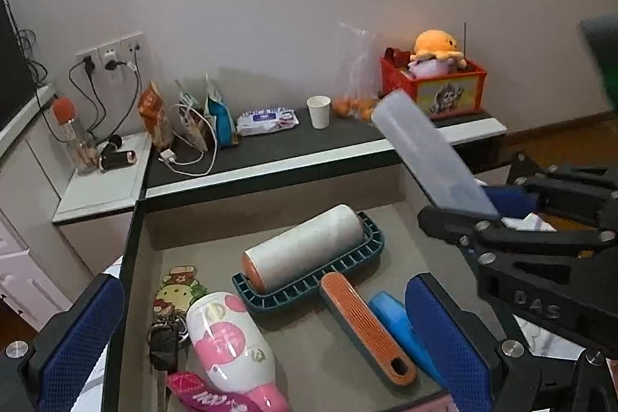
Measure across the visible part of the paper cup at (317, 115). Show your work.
True size ≈ 10.6 cm
Endpoints: (317, 129), (319, 95)
Size in the image = √((319 - 317)² + (129 - 95)²) = 34 px
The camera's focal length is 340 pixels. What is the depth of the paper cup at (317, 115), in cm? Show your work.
Distance = focal length · true size / size in the image = 340 · 10.6 / 34 = 106.0 cm
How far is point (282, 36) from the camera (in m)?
1.003
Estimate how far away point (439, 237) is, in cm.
15.6
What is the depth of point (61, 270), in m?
0.853
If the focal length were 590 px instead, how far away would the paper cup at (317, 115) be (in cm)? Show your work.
Distance = focal length · true size / size in the image = 590 · 10.6 / 34 = 183.9 cm
